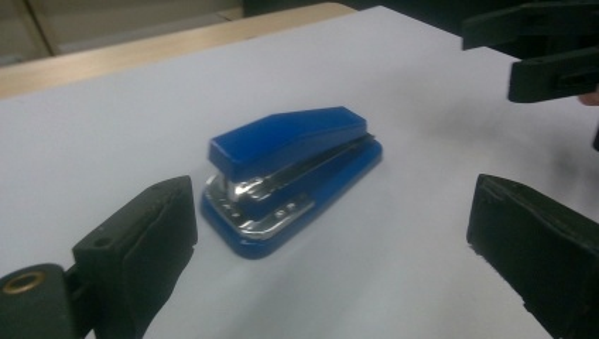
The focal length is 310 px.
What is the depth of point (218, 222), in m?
0.170
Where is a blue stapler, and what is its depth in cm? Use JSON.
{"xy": [290, 160], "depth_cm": 16.5}
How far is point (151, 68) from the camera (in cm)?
29.2
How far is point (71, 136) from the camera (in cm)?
21.7
